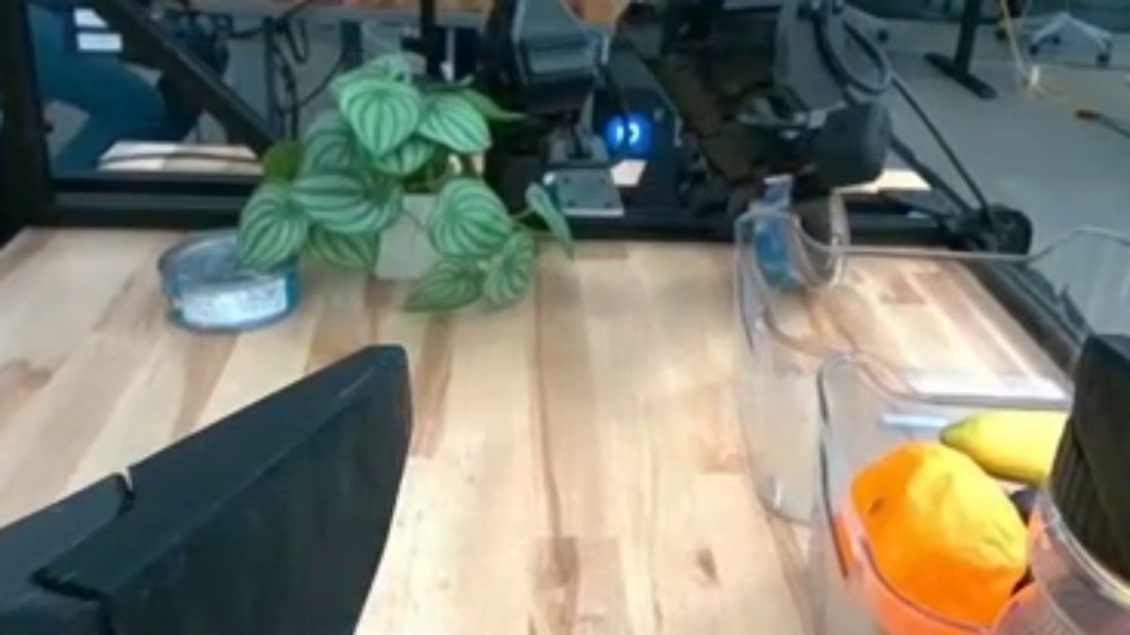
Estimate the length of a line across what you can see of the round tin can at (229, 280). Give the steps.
True size ≈ 8.4 cm
Edge pixels: (161, 280), (296, 280)
Size in the image = 296 − 161 = 135 px
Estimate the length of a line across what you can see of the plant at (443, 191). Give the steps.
True size ≈ 21.3 cm
Edge pixels: (271, 148), (566, 223)
Size in the image = √((566 − 271)² + (223 − 148)²) = 304 px
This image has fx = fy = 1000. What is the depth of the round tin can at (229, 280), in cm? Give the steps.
Distance from the camera = focal length × true size ÷ size in the image = 1000 × 8.4 ÷ 135 = 62.2 cm
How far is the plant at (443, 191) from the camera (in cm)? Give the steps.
Distance from the camera = focal length × true size ÷ size in the image = 1000 × 21.3 ÷ 304 = 70.1 cm
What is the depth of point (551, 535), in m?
0.492
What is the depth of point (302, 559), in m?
0.081
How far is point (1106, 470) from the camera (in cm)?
10.1
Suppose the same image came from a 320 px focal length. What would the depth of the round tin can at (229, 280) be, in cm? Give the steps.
Distance from the camera = focal length × true size ÷ size in the image = 320 × 8.4 ÷ 135 = 19.9 cm
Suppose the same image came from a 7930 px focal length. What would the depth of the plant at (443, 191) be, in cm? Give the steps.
Distance from the camera = focal length × true size ÷ size in the image = 7930 × 21.3 ÷ 304 = 555.6 cm
